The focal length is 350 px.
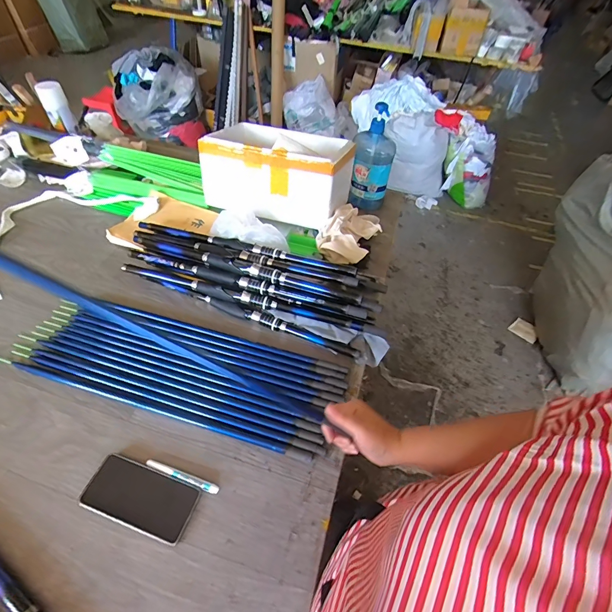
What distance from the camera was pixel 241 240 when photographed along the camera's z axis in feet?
2.519

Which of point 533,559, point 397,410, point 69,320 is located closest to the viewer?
point 533,559

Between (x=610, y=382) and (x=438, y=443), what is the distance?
148.5 cm

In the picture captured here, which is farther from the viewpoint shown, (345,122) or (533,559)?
(345,122)

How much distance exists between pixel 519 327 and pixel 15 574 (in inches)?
79.21

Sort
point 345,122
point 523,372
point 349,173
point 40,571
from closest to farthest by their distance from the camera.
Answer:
point 40,571 < point 349,173 < point 523,372 < point 345,122

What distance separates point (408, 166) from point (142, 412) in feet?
7.664

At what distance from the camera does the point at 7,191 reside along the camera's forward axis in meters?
0.968

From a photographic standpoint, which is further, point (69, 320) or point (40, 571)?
point (69, 320)

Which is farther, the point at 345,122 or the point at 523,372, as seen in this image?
the point at 345,122

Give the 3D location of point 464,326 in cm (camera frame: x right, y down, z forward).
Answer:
(81.3, 10.3, 177.2)

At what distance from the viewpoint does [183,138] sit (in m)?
2.557

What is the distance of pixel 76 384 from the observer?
61.7 centimetres

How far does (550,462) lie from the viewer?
23.4 cm

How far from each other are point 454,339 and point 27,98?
200.6 cm

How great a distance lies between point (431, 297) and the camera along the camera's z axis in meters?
1.910

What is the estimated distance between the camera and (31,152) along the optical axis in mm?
1079

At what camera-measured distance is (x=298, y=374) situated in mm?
644

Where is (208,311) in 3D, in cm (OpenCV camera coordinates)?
(-20.8, 1.2, 74.1)

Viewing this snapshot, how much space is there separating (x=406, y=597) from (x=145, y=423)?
0.493 meters

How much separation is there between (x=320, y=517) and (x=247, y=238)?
54.9 cm

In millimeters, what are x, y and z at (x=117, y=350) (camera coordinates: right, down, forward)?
(-360, 85, 660)

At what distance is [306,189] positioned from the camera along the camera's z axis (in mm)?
784
